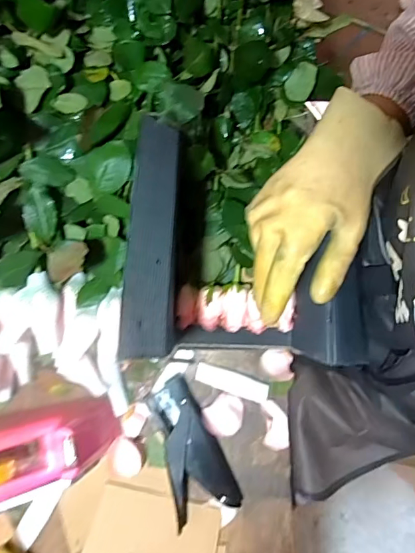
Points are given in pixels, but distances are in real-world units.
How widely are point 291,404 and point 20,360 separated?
32.7 centimetres

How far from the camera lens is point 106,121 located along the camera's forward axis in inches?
17.24

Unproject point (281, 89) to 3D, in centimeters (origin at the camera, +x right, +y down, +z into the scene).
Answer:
(10.9, -27.7, 56.4)

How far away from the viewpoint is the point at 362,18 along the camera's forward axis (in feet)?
4.82

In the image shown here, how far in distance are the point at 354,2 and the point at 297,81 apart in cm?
132.0

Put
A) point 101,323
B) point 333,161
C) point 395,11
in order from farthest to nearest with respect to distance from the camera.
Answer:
point 395,11 > point 101,323 > point 333,161

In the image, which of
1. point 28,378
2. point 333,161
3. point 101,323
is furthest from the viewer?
point 28,378

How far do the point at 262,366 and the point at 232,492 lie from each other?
138 millimetres

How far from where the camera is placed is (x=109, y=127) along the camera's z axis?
0.44m

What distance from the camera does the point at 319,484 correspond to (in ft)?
1.78

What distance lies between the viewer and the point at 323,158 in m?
0.34

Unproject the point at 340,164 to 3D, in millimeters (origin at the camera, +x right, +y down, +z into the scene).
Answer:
(115, -98, 341)

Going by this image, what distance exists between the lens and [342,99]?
0.36 metres

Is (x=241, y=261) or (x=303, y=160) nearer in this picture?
(x=303, y=160)

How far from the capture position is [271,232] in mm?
341

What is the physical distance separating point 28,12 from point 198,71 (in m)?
0.21

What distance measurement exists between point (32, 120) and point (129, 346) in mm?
302

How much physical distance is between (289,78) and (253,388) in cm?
42.2

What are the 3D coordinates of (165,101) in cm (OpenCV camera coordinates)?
(-4.7, -20.2, 44.6)

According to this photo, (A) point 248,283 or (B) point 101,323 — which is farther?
(A) point 248,283

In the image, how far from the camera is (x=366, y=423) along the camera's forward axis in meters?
0.52

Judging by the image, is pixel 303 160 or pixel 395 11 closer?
pixel 303 160

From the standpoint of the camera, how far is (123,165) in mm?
432
